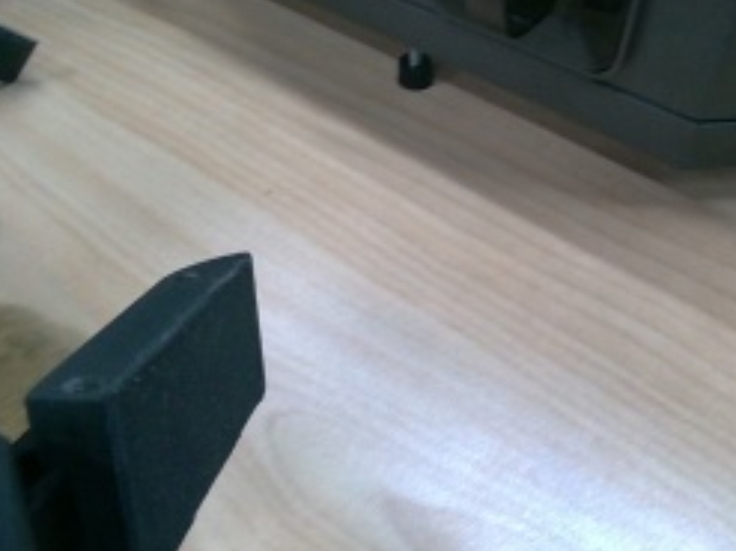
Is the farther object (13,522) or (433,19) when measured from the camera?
(433,19)

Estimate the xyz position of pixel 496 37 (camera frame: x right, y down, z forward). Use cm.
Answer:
(4.8, -8.9, 23.4)

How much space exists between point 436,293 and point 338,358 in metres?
0.038

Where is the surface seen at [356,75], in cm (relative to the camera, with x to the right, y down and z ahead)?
(-0.5, -9.0, 29.4)

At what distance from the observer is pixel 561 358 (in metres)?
0.191

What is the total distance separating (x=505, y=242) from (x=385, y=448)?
85 mm

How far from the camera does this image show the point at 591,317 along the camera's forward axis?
0.653ft

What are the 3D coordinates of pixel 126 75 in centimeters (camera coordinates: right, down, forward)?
(-10.5, -8.9, 30.4)

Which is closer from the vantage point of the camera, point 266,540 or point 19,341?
point 266,540

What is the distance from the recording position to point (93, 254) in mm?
233

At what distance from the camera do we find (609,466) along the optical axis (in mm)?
168

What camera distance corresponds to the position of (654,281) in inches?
8.11

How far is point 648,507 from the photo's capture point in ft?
0.523

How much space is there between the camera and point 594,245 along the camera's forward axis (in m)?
0.218

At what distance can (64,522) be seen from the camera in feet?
0.225

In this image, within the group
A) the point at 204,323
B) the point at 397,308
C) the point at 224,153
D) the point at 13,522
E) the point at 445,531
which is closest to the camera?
the point at 13,522

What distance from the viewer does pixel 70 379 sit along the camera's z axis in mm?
69

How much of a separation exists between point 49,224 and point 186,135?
0.061 metres

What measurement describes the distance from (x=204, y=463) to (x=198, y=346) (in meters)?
0.014

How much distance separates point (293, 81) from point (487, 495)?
0.662ft

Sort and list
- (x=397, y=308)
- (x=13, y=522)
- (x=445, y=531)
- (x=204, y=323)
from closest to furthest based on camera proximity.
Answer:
1. (x=13, y=522)
2. (x=204, y=323)
3. (x=445, y=531)
4. (x=397, y=308)

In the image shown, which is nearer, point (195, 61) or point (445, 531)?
point (445, 531)

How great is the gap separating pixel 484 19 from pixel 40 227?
173mm
